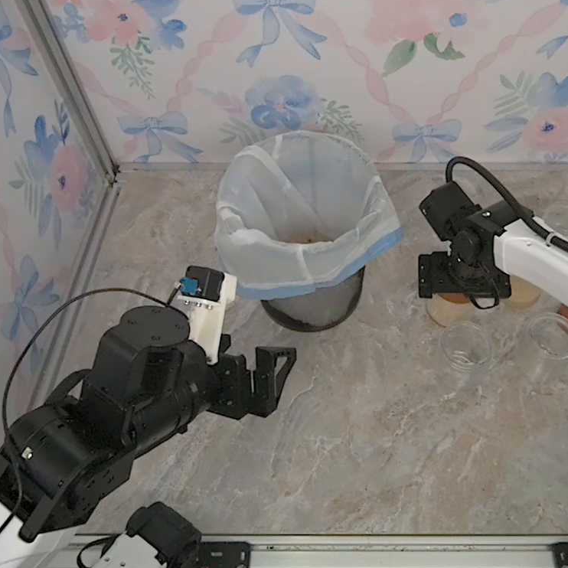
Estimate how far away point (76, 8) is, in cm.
98.5
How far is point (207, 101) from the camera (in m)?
1.137
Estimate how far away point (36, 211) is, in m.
1.004
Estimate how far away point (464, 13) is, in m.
1.001
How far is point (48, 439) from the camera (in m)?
0.428
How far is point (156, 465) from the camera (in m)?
0.846
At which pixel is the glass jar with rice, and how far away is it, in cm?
(462, 344), 97.0 cm
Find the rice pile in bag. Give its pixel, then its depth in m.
(308, 235), 1.053 m
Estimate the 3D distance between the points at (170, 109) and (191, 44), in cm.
16.8
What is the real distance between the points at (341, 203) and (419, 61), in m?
0.349
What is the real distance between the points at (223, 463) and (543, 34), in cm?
90.2
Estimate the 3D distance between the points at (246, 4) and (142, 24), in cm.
19.6
